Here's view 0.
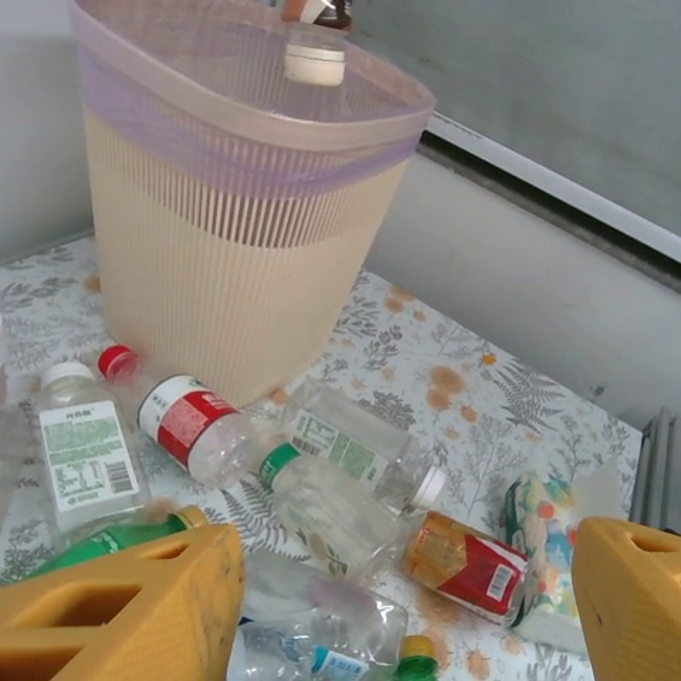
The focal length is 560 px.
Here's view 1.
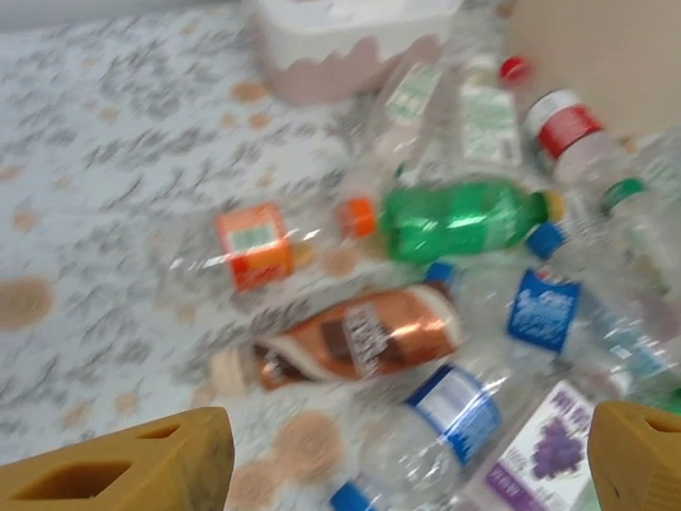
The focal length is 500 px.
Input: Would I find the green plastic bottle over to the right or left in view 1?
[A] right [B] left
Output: [A]
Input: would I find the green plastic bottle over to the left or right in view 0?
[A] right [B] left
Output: [B]
